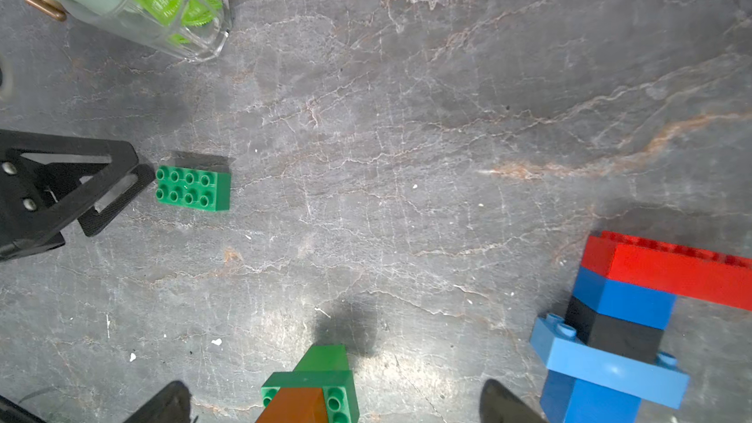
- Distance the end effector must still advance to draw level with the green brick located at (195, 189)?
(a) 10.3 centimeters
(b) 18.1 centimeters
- b
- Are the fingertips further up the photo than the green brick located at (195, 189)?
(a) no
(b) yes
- a
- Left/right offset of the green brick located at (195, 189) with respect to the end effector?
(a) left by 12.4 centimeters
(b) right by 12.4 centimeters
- a
